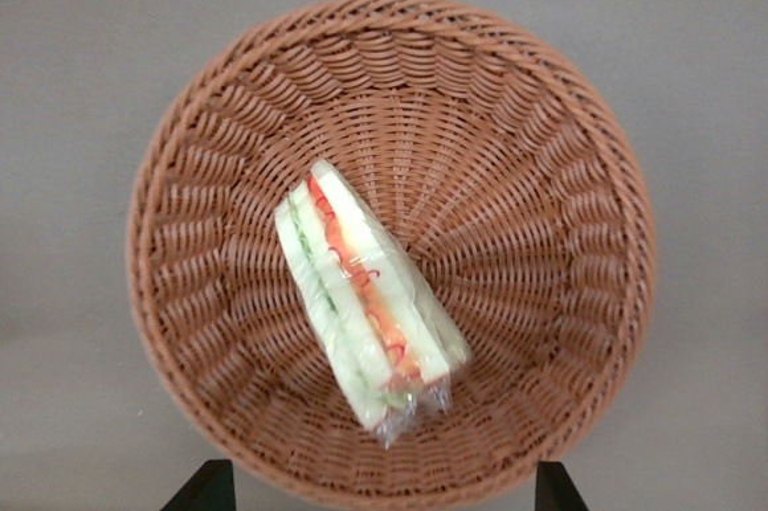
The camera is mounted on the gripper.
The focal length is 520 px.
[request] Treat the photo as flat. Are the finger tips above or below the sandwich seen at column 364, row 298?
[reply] Below.
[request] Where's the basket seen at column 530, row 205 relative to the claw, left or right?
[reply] Right.
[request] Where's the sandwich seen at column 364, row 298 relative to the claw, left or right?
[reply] Left.
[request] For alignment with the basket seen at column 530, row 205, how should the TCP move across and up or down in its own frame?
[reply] Right: 7.6 centimeters, then up: 8.6 centimeters.
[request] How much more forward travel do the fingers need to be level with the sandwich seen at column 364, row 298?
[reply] Roughly 8.7 centimeters.
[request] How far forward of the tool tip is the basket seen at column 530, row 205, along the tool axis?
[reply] Roughly 16.7 centimeters.
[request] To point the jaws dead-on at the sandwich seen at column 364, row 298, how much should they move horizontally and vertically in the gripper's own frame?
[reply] Left: 1.7 centimeters, then up: 4.2 centimeters.
